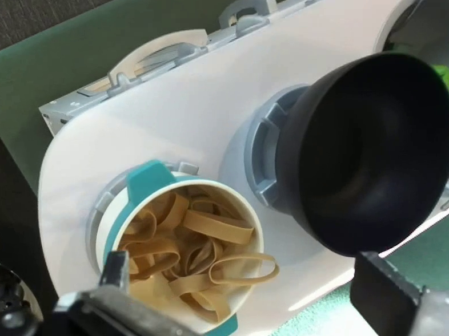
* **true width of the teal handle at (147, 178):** 2.0 cm
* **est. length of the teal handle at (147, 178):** 3.1 cm
